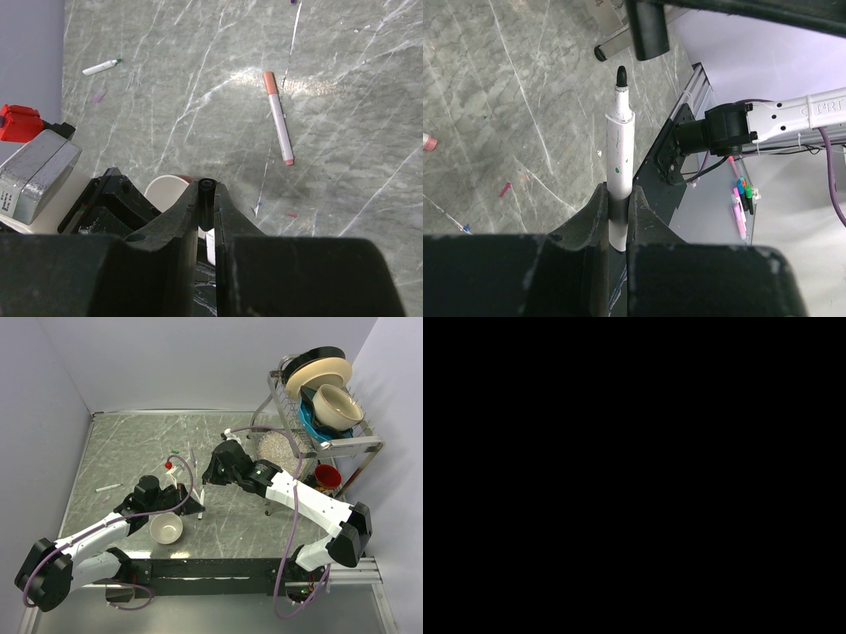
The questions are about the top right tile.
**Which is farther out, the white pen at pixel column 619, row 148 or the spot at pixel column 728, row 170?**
spot at pixel column 728, row 170

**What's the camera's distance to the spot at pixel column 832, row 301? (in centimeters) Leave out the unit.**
126.0

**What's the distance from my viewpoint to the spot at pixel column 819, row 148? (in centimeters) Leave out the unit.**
67.9

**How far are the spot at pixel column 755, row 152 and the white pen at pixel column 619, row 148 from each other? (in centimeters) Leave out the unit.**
75.9

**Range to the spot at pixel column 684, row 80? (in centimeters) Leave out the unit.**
61.0

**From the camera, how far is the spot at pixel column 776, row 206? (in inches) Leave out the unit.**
40.6

